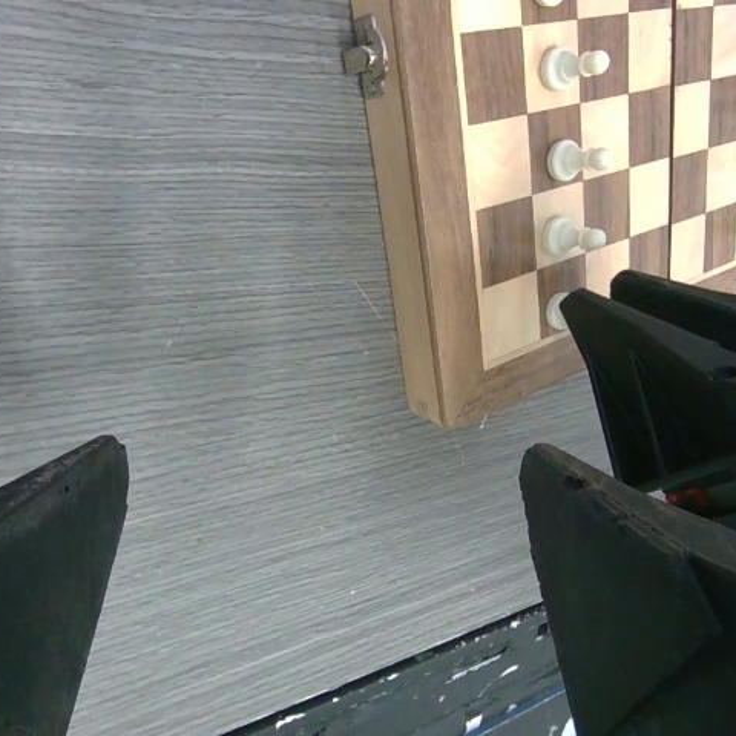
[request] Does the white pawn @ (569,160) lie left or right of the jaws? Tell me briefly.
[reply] Right.
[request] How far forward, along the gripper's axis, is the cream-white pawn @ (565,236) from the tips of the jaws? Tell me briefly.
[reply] Close to 13.3 centimeters.
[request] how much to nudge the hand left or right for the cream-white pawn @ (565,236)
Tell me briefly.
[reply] Roughly 9.7 centimeters to the right.
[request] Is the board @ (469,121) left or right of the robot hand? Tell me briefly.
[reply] Looks like right.
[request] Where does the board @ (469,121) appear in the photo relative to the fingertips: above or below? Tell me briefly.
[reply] The board @ (469,121) appears above the fingertips in the photo.
